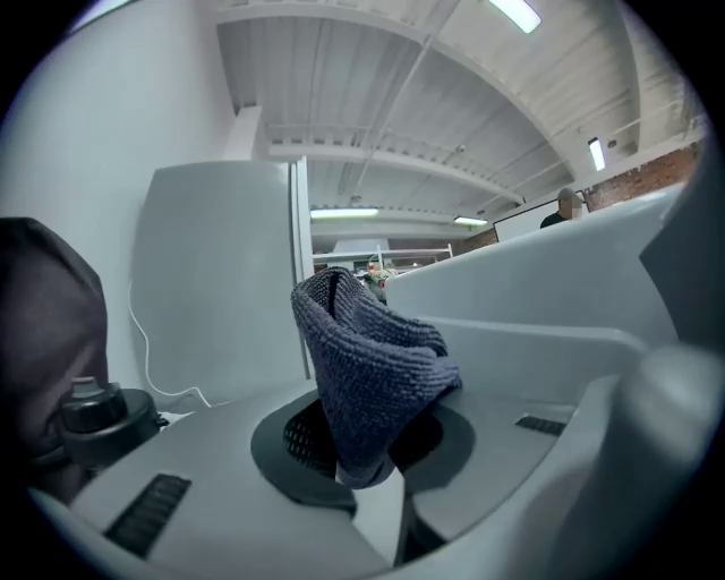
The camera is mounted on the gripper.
The spot at pixel <408, 177> lies at roughly 260.2 centimeters from the camera.
From the lens, the spot at pixel <252, 330> is about 41.5 centimeters away.
Seen from the camera, the spot at pixel <281, 144> lies further off than the spot at pixel <265, 283> by about 114.7 centimeters.
distance from the spot at pixel <281, 144> to the spot at pixel <252, 330> is roughly 227.0 centimeters
The 3D distance between the spot at pixel <250, 231> and the spot at pixel <265, 283> comes to 15.9 centimeters.
